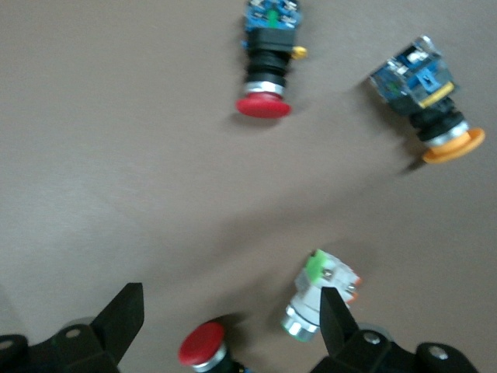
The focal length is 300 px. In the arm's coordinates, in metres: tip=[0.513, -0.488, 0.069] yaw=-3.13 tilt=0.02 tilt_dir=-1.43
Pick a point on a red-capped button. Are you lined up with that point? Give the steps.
Red-capped button: pixel (203, 343)
Where the gripper would land: (238, 261)
Gap right in the image ≈ -0.027 m
Gap up in the image ≈ -0.056 m
Image right, in the arm's axes = (cos(yaw), sin(yaw)) = (cos(-3.13), sin(-3.13)) = (-1.000, -0.012)
Image up, in the arm's axes = (-sin(yaw), cos(yaw)) = (0.012, -1.000)
Move = gap right × image right + gap up × image up = -0.027 × (-1.000, -0.012) + (-0.056) × (0.012, -1.000) = (0.026, 0.056) m
Target = tip + move = (0.513, -0.488) + (0.026, 0.056) = (0.539, -0.432) m
Distance to move = √(0.026² + 0.056²) = 0.062 m
Lined up (within 0.02 m)? 0.062 ≥ 0.02, so no
